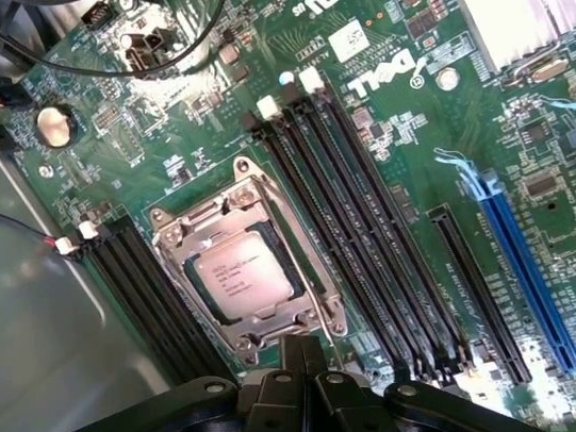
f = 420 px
1. Report the depth value at the spot at pixel x=273, y=182. Measure in cm.
19.9
2. I want to know how far the socket @ x=246, y=342 is from the camera. Measure in cm.
22.4
3. Give me the depth of the spot at pixel x=425, y=36. Measure in cm.
16.7
4. need distance the spot at pixel x=366, y=38 to the spot at pixel x=545, y=176
Measure in cm.
9.0
5. the spot at pixel x=366, y=38 or the spot at pixel x=153, y=129 nearer to camera
spot at pixel x=366, y=38
6. How far away from the viewer does the spot at pixel x=545, y=176 sit in cm?
17.2
7. What distance is the spot at pixel x=506, y=343 from the camera at in cm?
18.6
